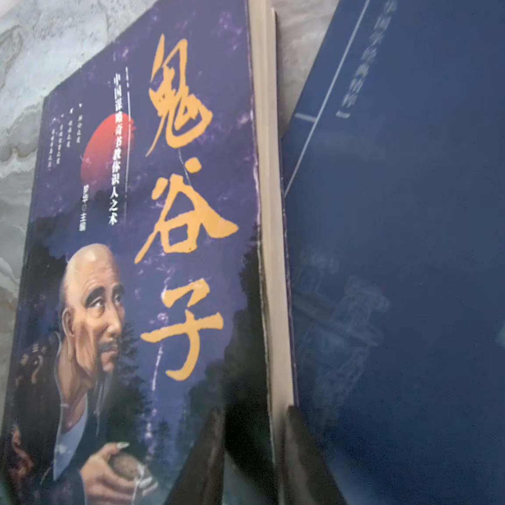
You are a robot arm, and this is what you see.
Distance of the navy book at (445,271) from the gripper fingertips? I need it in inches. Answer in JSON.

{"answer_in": 2.8}

